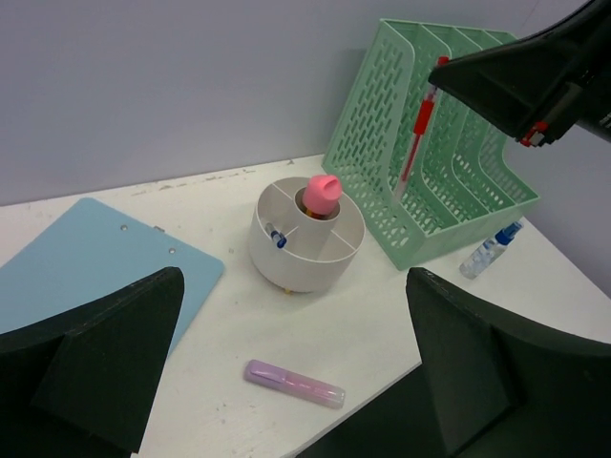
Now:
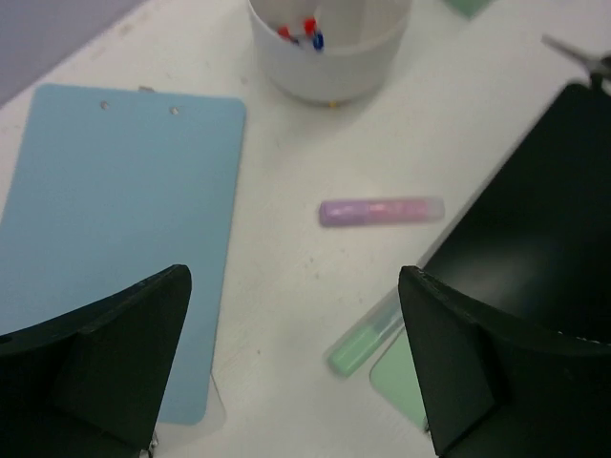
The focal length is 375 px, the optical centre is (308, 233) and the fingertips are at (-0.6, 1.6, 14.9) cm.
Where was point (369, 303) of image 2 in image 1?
out of view
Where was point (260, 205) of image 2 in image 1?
[202, 344]
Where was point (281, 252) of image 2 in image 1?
[202, 389]
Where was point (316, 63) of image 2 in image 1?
[282, 257]
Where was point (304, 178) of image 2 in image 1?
[244, 336]
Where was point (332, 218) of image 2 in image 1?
[254, 375]
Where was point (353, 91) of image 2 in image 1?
[304, 287]
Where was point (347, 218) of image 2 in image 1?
[265, 379]
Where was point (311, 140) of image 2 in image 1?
[262, 310]
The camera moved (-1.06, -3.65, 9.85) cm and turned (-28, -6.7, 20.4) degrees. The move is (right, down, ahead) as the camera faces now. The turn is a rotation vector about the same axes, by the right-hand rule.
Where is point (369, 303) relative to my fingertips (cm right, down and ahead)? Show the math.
Same point in image 1: out of view, so can't triangulate
Depth ≈ 34.0 cm
Right of the camera = (x − centre x) × depth ÷ focal length = (369 − 308) × 34.0 ÷ 375 = 5.5 cm
Down from the camera = (y − centre y) × depth ÷ focal length = (303 − 233) × 34.0 ÷ 375 = 6.3 cm
Offset = (right, down, depth) − fingertips = (5.5, 6.3, 34.0) − (-0.6, 1.6, 14.9) = (6.1, 4.7, 19.1) cm
Between the fingers? no
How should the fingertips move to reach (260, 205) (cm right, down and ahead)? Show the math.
Same point in image 1: (202, 344)
Lens distortion: small
Corrected for the turn = (202, 344) rotated by (28, 6.7, -20.4) degrees = (262, 181)
Parallax in y = 181 − 205 = -24 px
Pixels from centre = 181 − 233 = -52 px
Depth = (focal length × move down − pixels from centre × move ahead) ÷ parallax = (375 × (-3.65) − (-52) × 9.85) ÷ (-24) = (-1368.75 − (-512.2)) ÷ (-24) = -856.55 ÷ (-24) = 35.7 cm
Right of the camera = (x − centre x) × depth ÷ focal length = (260 − 308) × 35.7 ÷ 375 = -4.6 cm
Down from the camera = (y − centre y) × depth ÷ focal length = (205 − 233) × 35.7 ÷ 375 = -2.7 cm
Offset = (right, down, depth) − fingertips = (-4.6, -2.7, 35.7) − (-0.6, 1.6, 14.9) = (-4.0, -4.3, 20.8) cm
Between the fingers? no
